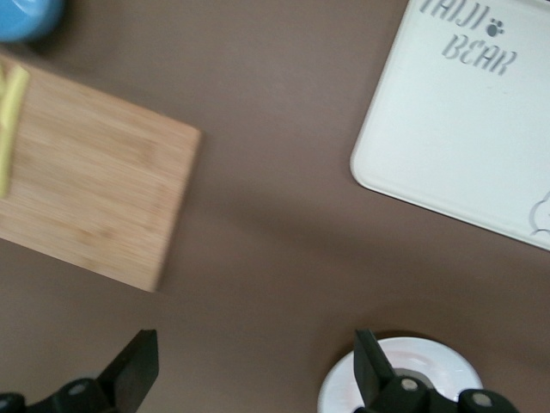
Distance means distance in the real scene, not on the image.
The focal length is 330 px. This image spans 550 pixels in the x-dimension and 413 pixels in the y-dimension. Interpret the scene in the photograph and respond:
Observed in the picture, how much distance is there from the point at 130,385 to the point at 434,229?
420 millimetres

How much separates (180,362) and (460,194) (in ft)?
1.524

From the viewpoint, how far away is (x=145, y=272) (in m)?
0.463

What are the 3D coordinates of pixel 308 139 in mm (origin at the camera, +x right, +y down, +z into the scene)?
(40, -91, 431)

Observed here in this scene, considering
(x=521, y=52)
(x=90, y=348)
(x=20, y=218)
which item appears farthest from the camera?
(x=90, y=348)

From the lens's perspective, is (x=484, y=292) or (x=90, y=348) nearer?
(x=484, y=292)

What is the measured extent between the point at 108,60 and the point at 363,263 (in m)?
0.430

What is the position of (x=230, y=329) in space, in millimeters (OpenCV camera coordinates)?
(-69, 174, 487)

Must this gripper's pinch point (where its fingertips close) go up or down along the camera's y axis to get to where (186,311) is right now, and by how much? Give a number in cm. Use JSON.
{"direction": "down", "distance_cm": 8.6}

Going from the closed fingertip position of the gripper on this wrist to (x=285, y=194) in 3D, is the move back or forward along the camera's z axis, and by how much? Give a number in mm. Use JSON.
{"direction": "forward", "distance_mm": 282}

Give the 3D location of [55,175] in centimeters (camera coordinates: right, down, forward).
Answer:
(-29.8, -4.7, 44.2)

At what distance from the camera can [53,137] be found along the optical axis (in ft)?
1.419

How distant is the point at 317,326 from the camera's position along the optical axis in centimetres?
48.0

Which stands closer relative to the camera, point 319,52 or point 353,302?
point 319,52

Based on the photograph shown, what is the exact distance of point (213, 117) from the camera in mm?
432

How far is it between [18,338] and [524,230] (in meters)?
0.744

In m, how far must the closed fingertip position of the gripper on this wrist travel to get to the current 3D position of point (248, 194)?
0.297

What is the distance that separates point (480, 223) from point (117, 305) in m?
0.523

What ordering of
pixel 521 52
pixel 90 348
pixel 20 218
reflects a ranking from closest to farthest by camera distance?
pixel 521 52, pixel 20 218, pixel 90 348

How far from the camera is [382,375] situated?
0.114 metres

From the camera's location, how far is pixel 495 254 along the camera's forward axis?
0.448 metres

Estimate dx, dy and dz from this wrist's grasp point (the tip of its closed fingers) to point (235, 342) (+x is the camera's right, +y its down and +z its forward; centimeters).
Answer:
(-5.2, 13.4, 32.7)

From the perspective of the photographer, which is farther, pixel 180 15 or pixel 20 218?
pixel 20 218

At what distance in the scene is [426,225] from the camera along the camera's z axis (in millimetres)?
445

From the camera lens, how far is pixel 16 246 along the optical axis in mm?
478

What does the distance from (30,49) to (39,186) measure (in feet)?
0.577

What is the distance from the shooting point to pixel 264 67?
0.417 m
